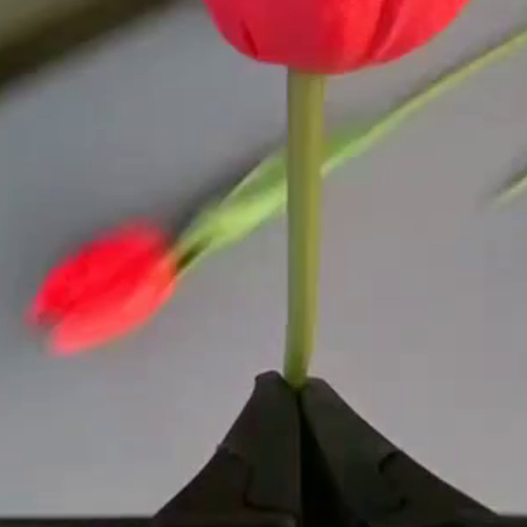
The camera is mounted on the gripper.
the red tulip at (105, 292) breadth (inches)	1.3
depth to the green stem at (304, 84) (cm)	8.0
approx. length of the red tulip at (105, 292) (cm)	5.1
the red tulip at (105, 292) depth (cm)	19.1
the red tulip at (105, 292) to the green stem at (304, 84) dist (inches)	5.0
